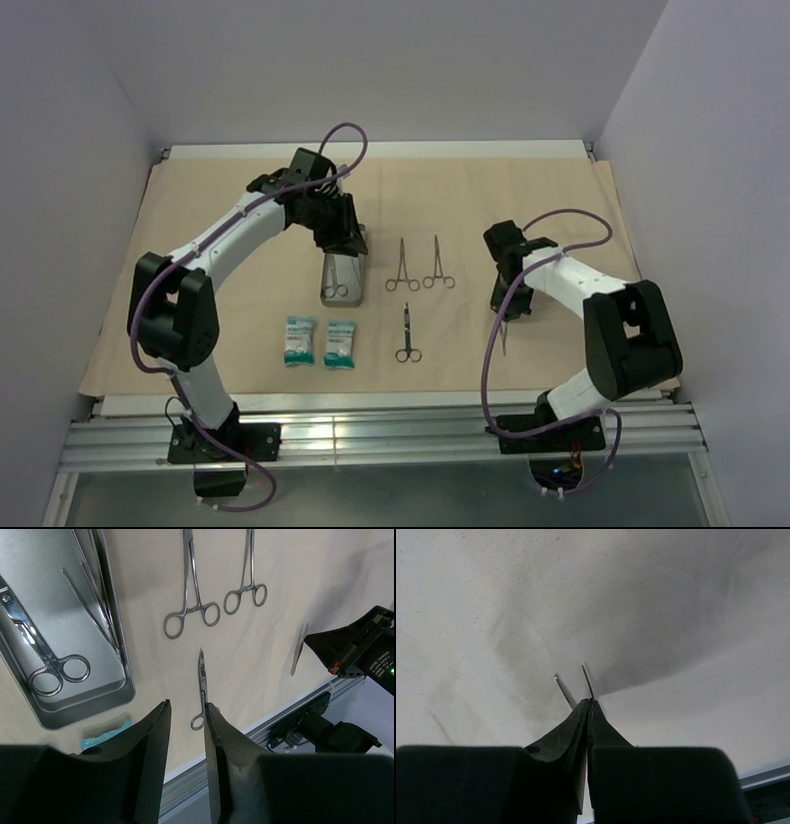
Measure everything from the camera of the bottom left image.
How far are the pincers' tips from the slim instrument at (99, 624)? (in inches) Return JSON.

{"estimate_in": 5.0}

